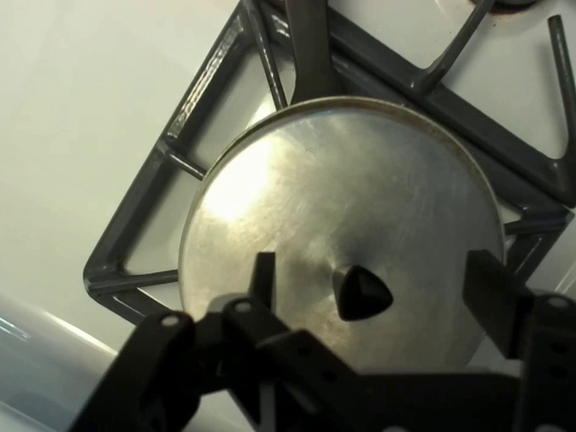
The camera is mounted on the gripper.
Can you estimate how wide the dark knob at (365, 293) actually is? about 0.021 m
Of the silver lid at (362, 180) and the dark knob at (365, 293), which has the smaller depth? the dark knob
